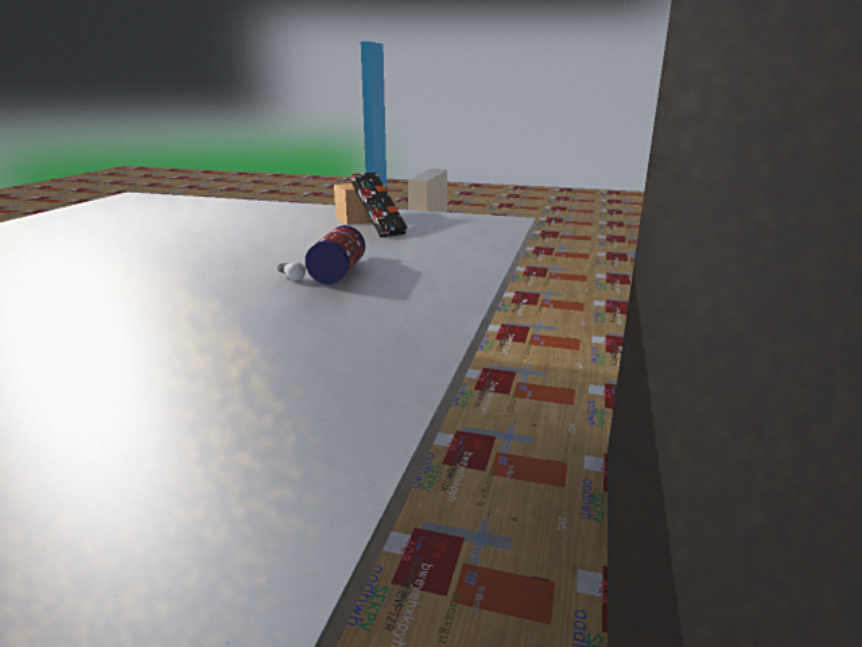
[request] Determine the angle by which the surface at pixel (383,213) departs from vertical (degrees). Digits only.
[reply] 61
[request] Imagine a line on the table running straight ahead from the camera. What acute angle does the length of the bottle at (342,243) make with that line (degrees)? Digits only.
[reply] 9
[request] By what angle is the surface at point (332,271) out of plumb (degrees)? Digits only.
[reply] 0
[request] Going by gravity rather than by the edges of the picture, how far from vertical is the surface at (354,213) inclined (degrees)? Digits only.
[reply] 0
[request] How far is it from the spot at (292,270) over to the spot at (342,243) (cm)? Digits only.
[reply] 9.0
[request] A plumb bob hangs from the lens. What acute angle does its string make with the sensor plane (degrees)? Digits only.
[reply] 23
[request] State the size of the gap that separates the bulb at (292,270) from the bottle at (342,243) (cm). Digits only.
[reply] 0.8
